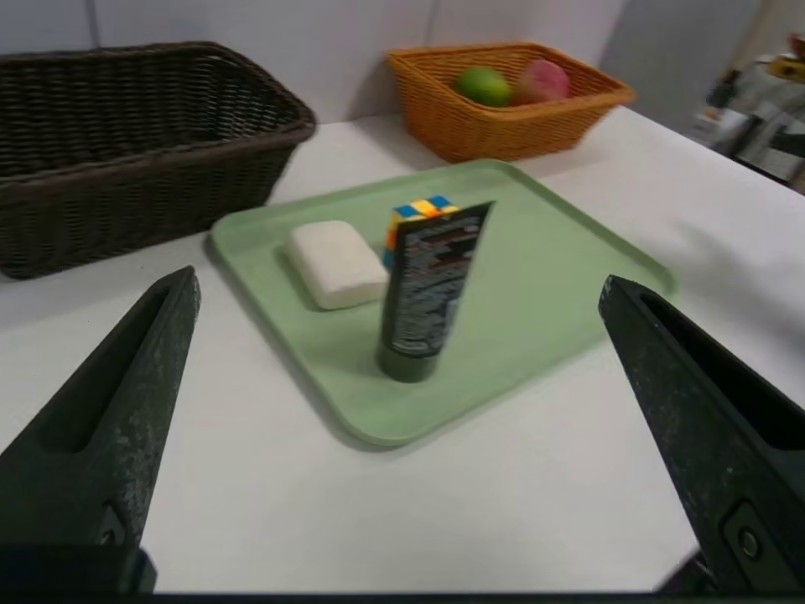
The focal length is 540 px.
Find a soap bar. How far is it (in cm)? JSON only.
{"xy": [333, 257], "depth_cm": 43.4}
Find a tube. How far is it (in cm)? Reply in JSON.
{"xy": [437, 242], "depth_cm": 32.5}
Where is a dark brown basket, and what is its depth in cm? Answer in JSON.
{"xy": [106, 166], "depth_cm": 36.1}
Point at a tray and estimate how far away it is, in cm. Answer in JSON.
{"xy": [527, 324], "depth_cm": 44.8}
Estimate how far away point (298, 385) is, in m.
0.37
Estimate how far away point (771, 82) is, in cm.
102.2
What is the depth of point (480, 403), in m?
0.38
